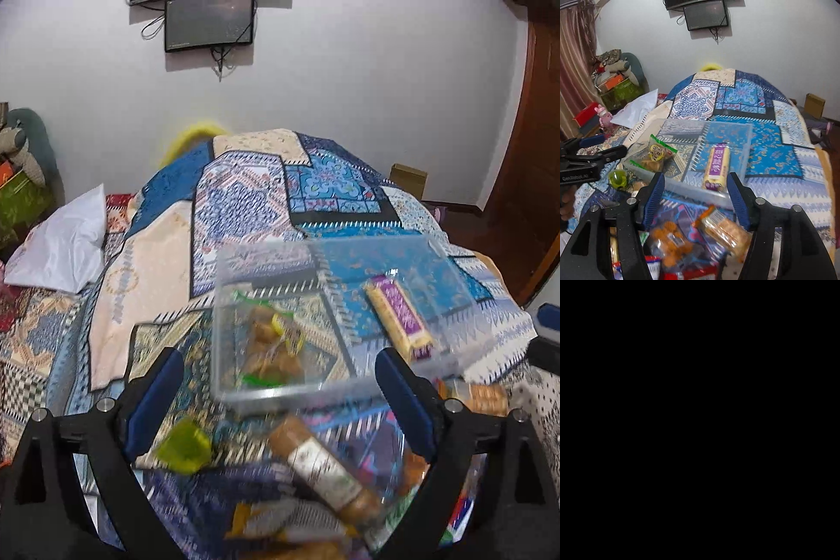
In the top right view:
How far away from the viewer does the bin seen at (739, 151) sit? 31.1 centimeters from the camera.
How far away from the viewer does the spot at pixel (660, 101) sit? 94.6 centimeters from the camera.
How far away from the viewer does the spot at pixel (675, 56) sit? 125.8 centimeters from the camera.
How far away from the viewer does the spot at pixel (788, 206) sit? 18.4 centimeters from the camera.
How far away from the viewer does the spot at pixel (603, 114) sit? 87.1 centimeters from the camera.
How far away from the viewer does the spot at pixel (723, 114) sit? 47.2 centimeters from the camera.
